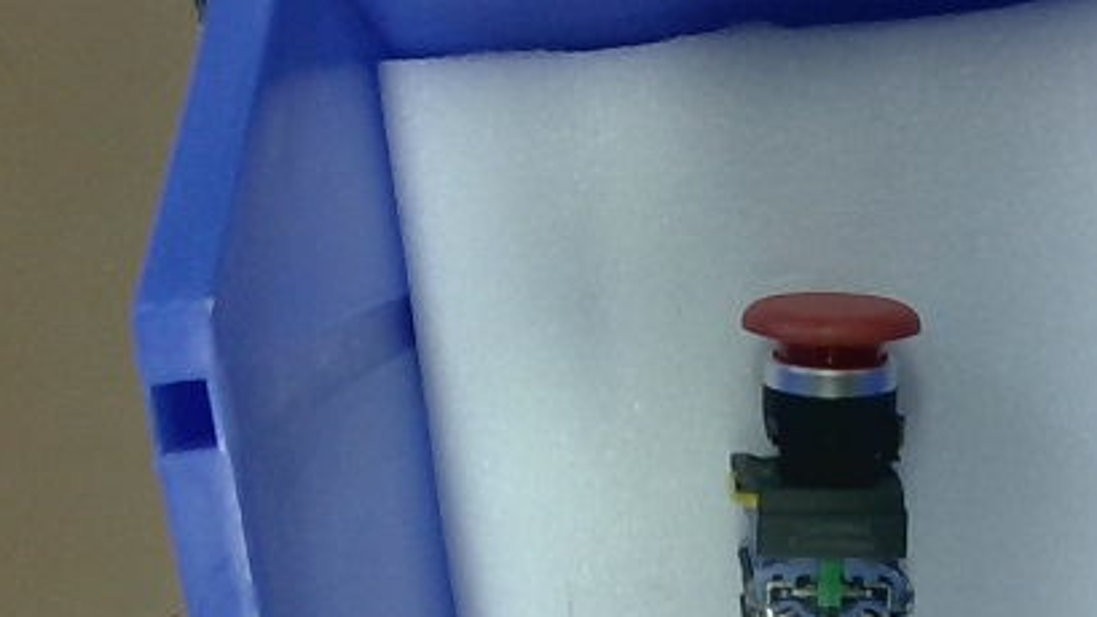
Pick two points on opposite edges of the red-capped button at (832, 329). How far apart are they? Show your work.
Real size ~ 3.6 cm
Edges: (746, 329), (918, 329)
Size in pixels = 918 - 746 = 172 px
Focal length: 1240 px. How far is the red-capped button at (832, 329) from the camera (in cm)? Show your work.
Distance = focal length * real size / size in pixels = 1240 * 3.6 / 172 = 26.0 cm
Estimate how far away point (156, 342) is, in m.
0.18
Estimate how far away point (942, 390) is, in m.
0.29
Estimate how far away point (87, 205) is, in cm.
30.9
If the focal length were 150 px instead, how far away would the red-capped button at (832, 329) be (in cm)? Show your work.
Distance = focal length * real size / size in pixels = 150 * 3.6 / 172 = 3.1 cm
